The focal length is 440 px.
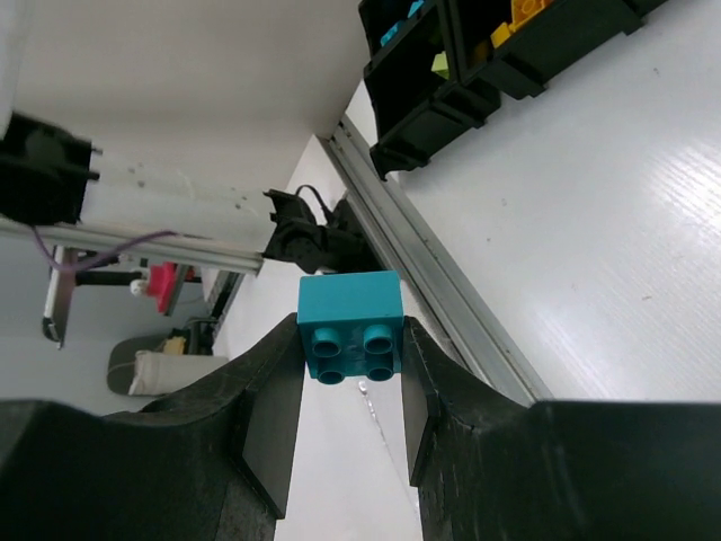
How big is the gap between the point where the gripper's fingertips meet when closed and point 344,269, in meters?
0.459

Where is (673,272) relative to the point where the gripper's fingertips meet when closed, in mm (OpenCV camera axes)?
(220, -16, 160)

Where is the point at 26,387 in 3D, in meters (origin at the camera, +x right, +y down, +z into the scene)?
(-1.847, 0.643, 2.347)

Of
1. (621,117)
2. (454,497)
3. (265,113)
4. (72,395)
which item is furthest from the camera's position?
(72,395)

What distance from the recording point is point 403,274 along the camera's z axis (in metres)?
0.555

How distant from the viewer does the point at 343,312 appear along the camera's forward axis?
5.13 inches

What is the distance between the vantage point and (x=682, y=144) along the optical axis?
12.47 inches

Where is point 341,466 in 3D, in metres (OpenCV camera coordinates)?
(-0.038, 0.267, 0.593)

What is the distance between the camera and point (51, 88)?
0.626 m

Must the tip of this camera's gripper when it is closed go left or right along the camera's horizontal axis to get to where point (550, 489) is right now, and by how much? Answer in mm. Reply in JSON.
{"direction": "right", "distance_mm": 19}

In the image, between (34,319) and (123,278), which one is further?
(34,319)

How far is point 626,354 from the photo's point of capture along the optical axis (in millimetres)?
326

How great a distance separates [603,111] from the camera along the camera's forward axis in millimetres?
371

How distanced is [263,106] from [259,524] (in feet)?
2.479

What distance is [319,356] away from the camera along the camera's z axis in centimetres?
13.3

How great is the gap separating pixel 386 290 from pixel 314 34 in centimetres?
69.0

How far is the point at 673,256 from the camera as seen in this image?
311 millimetres

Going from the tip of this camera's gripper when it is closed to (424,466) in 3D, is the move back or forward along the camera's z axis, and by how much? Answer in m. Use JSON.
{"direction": "back", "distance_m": 0.069}

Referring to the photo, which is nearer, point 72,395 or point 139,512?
point 139,512

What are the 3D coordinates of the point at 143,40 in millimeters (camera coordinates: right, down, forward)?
(-325, -326, 628)

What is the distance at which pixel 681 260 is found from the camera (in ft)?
1.005

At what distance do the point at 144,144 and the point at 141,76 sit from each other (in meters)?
0.112

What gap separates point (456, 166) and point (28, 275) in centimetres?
265.0

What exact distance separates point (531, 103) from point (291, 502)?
0.647 m

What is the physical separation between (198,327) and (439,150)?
2347 millimetres

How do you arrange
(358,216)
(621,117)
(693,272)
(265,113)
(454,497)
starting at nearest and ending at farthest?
1. (454,497)
2. (693,272)
3. (621,117)
4. (358,216)
5. (265,113)

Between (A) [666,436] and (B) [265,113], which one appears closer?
(A) [666,436]
